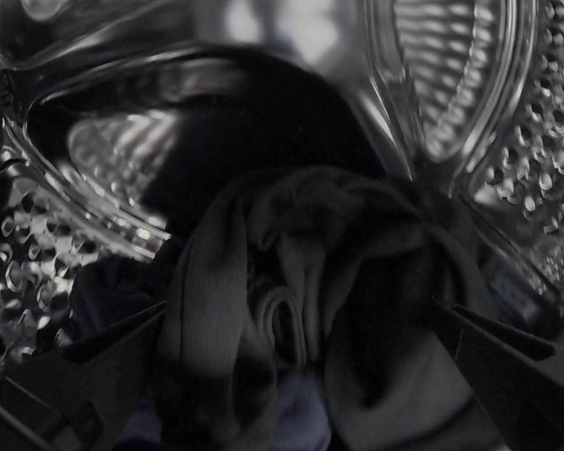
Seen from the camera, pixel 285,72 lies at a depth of 14.1 centimetres.
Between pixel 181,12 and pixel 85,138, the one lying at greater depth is pixel 85,138.
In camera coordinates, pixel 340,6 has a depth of 11.3 centimetres.
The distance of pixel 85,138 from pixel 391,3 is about 26.1 centimetres.
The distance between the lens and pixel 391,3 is 11.8 centimetres.
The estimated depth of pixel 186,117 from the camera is 17.3 centimetres.
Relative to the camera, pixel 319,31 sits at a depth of 12.2 centimetres.
